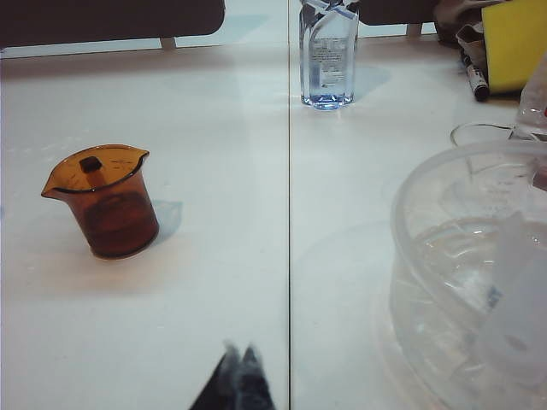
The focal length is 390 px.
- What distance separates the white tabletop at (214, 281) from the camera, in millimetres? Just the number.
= 257
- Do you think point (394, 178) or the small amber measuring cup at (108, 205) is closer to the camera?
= small amber measuring cup at (108, 205)
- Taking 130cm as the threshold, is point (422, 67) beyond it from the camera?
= No.
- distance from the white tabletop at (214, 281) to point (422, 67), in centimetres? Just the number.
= 42.3
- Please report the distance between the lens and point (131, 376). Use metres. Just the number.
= 0.209
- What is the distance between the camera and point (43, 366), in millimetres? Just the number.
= 217
